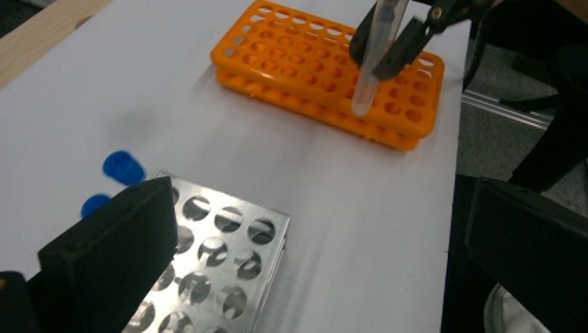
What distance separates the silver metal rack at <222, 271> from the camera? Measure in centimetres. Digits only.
18.5
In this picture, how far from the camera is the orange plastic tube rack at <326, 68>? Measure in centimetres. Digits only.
32.3
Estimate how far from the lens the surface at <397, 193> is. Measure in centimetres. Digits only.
30.8
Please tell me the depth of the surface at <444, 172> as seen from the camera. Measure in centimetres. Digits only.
32.6
